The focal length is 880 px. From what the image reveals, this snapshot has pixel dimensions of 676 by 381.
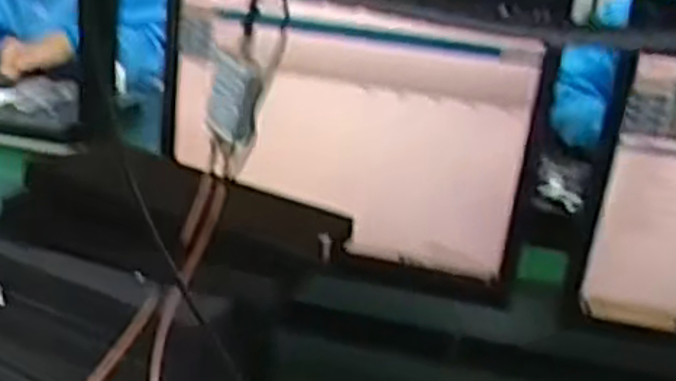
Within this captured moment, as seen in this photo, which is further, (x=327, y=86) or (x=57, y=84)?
(x=57, y=84)

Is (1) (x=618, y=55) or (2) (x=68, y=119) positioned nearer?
(1) (x=618, y=55)

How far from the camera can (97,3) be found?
117.2 centimetres

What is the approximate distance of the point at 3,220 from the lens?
694 millimetres

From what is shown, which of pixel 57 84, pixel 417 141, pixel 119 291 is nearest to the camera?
pixel 119 291

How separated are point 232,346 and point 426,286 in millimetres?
280

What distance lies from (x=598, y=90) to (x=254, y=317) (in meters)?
0.350

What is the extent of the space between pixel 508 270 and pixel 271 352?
0.258 meters

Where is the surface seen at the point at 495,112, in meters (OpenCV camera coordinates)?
(0.140, -0.069, 0.796)

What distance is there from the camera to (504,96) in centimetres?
78.5

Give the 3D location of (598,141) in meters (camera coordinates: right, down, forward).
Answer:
(0.221, -0.042, 0.770)

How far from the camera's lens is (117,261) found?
0.674 meters

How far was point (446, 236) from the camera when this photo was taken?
853 millimetres

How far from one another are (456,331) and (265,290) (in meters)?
0.283

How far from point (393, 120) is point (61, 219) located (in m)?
0.329

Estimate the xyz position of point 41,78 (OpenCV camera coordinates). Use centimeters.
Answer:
(-50.9, -19.2, 147.1)

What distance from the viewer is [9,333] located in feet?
2.295

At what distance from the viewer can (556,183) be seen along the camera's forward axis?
0.811m

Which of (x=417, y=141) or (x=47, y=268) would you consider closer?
(x=47, y=268)

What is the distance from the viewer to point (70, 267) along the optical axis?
26.78 inches

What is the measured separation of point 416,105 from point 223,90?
0.375 meters

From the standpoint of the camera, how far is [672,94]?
0.722 m

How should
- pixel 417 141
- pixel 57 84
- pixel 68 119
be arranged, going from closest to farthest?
pixel 417 141 → pixel 68 119 → pixel 57 84
